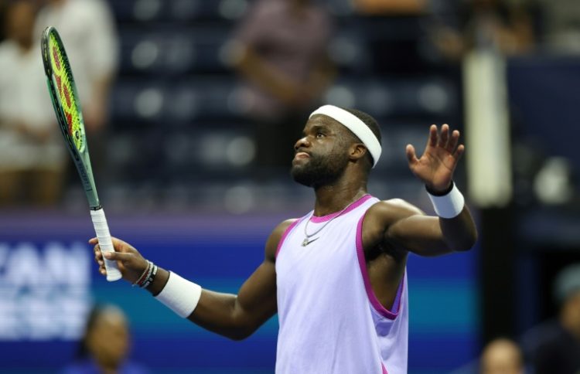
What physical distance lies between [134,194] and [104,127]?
782mm

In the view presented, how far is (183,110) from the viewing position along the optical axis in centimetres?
2442

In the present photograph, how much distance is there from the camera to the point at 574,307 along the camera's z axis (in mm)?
18156

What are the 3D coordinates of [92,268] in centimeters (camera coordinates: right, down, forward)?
(-161, 67, 1920)

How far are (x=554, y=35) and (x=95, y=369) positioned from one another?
10.3 meters

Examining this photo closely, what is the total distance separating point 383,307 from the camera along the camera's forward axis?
9.37 meters

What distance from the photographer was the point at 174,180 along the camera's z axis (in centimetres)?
2227

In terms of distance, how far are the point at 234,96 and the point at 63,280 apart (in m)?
5.84

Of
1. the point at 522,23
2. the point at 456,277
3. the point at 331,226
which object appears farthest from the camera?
the point at 522,23

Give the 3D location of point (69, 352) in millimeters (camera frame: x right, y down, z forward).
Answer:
(-1796, 1349, 19125)

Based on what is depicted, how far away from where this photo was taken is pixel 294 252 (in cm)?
984

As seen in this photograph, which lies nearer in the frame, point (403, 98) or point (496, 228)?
point (496, 228)

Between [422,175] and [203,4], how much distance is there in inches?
692

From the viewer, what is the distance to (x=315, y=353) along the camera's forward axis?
937cm

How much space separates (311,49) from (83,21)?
216cm

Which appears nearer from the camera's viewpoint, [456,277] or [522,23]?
[456,277]

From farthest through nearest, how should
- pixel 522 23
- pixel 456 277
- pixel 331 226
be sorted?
pixel 522 23
pixel 456 277
pixel 331 226

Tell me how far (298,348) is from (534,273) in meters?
10.3

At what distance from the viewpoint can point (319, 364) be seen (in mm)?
9344

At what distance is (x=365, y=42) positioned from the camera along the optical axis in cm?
2486

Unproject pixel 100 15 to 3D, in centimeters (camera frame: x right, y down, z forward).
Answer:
(-165, -150, 2058)

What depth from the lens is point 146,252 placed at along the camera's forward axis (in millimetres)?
19094
